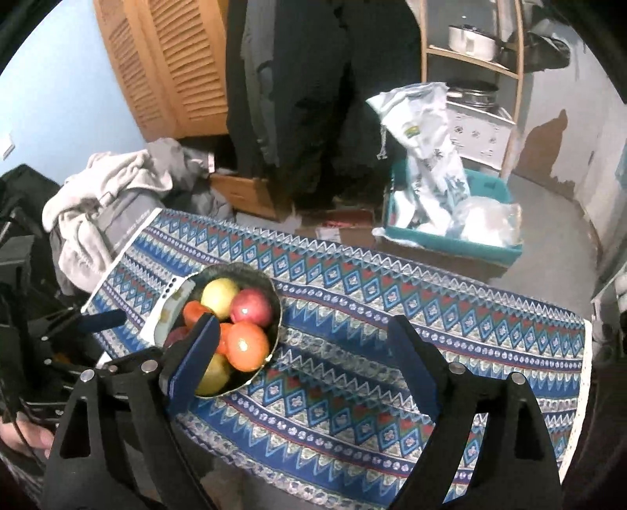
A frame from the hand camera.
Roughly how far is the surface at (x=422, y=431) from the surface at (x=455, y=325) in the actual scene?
0.175 m
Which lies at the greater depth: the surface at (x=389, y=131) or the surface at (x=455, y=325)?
The surface at (x=389, y=131)
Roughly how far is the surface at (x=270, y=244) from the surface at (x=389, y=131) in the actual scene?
0.339 m
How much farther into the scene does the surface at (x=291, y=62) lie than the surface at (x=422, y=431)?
0.151 m
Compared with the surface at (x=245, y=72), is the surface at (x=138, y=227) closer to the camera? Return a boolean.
False
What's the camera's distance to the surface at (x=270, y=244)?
0.474 m
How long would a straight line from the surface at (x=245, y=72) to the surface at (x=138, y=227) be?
0.517 m
